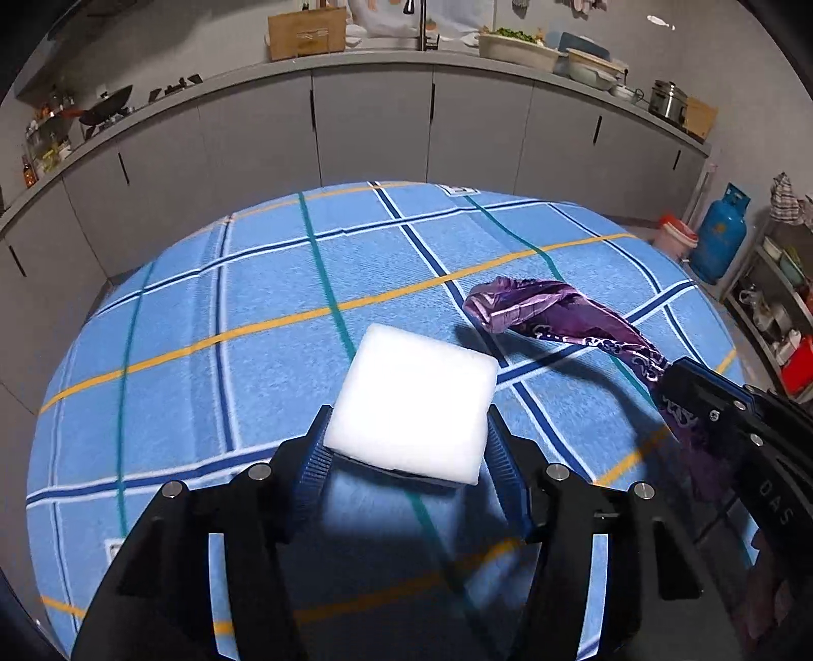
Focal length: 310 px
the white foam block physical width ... 0.054 metres
